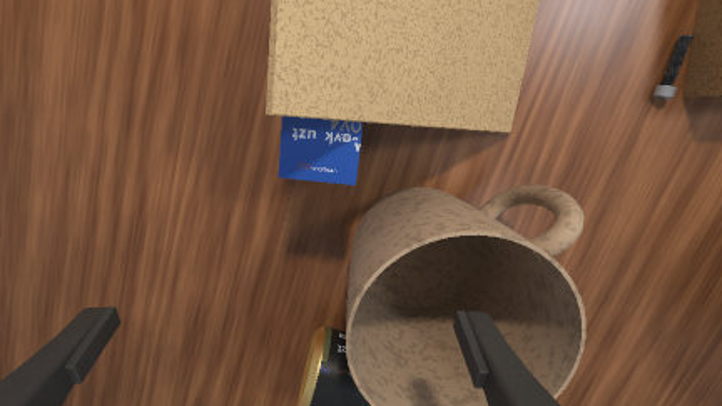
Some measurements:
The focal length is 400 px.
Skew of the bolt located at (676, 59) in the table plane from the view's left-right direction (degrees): 79
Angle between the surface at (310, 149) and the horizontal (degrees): 0
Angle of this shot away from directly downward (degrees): 13
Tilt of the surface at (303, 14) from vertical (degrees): 49
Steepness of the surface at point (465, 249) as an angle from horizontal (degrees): 0
